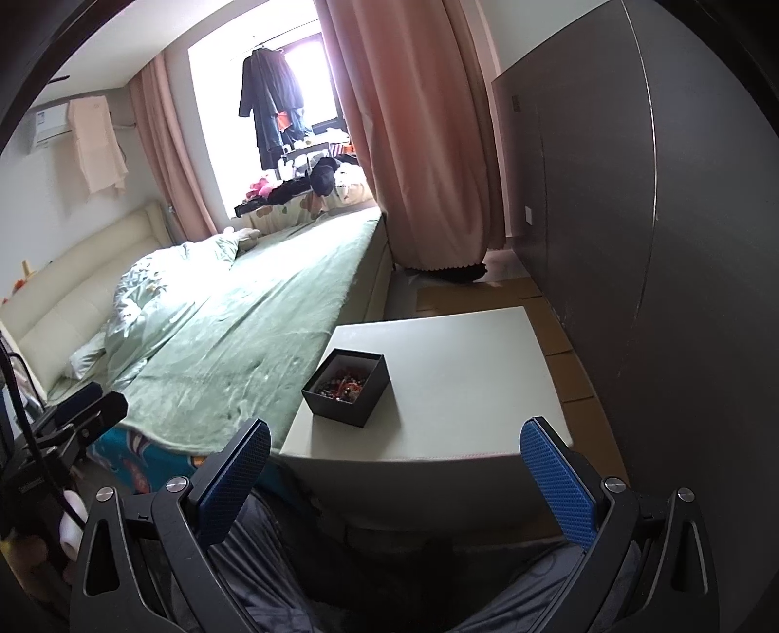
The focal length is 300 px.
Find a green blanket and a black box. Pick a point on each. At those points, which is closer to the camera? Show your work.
Green blanket: at (242, 361), depth ≈ 68.2 cm
Black box: at (355, 414), depth ≈ 43.6 cm
Comparison: 43.6 < 68.2
Answer: black box
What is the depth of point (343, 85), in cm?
127.1
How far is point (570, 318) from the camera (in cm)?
108.0
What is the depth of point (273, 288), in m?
1.030
